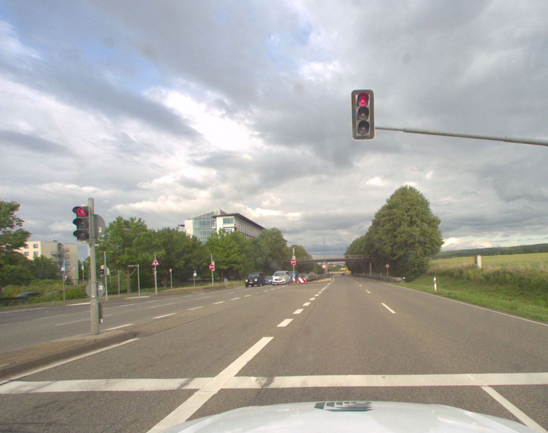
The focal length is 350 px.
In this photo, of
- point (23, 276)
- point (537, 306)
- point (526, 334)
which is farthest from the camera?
point (23, 276)

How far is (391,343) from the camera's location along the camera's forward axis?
21.8 feet

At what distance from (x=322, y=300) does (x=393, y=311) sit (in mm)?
6609

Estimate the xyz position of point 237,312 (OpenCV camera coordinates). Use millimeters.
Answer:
(-1371, 3761, 13920)

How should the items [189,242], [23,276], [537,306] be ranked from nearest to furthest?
1. [537,306]
2. [23,276]
3. [189,242]

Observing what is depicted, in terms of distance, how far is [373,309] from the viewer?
43.1ft

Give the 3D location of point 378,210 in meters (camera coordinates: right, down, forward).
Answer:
(16.95, -1.05, 54.77)

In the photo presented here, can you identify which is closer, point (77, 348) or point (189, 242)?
point (77, 348)

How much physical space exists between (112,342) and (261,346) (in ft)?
11.6

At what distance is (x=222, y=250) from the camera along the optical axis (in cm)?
8026

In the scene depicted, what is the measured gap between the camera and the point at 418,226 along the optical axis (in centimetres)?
4558

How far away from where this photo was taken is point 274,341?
7.52 meters

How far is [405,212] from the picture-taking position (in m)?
45.4

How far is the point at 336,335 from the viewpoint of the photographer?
778 centimetres

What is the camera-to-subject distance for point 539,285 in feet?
51.9

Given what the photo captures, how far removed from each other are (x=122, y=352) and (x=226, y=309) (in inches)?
317

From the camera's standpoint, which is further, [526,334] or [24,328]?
[24,328]

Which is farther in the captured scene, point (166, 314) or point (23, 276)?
point (23, 276)

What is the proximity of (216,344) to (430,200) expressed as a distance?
48.8m

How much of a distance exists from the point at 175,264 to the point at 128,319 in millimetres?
46517

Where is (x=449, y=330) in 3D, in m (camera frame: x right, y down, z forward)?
(4.34, 2.75, 7.76)

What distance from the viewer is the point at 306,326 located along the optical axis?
31.0ft

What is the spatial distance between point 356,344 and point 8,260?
178 feet
